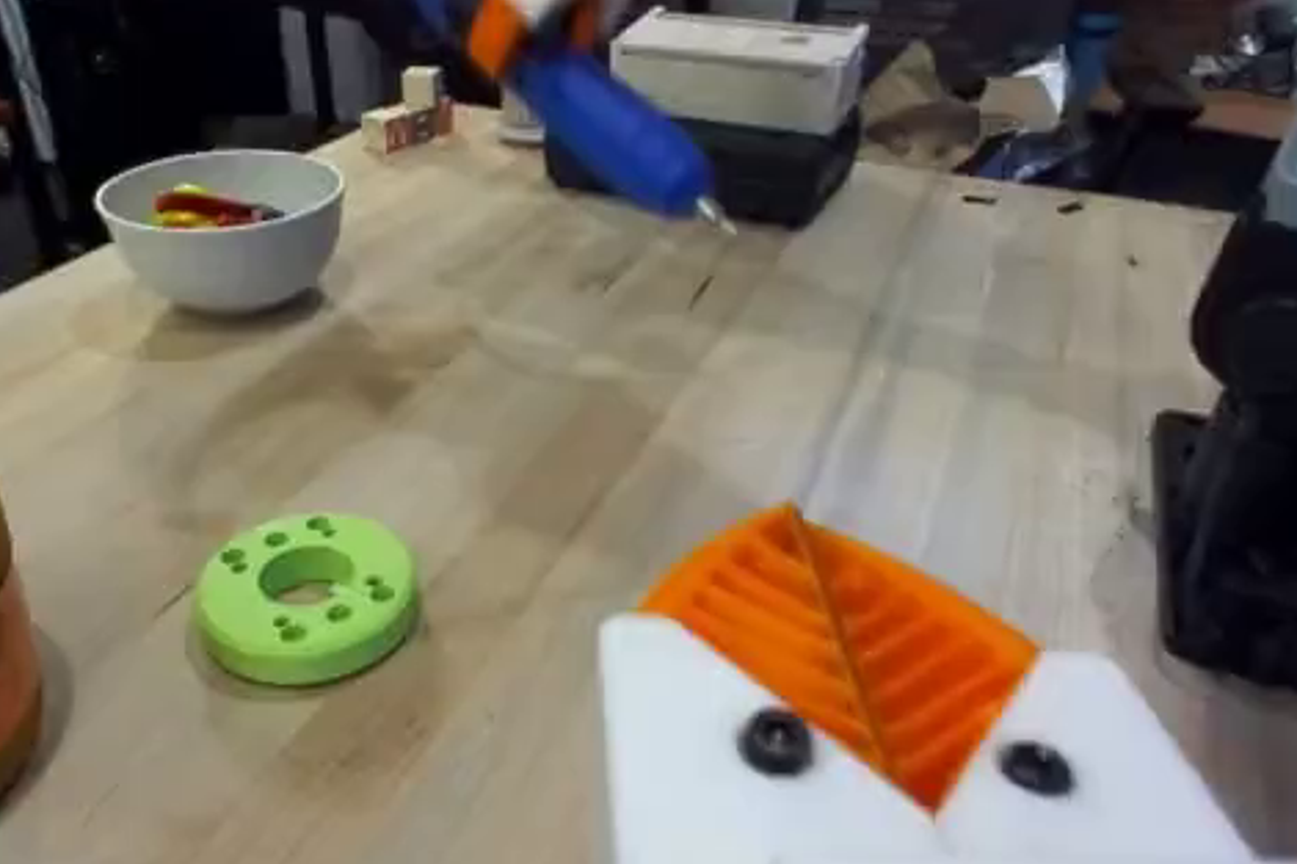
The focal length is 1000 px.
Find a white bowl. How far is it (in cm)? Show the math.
Location: (224, 269)
Endpoints: (109, 230), (338, 230)
Size in pixels = 338 - 109 = 229 px
Physical size: about 13.2 cm
Distance = focal length * physical size / size in pixels = 1000 * 13.2 / 229 = 57.6 cm
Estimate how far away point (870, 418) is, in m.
0.55
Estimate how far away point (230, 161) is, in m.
0.69
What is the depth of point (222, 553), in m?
0.42
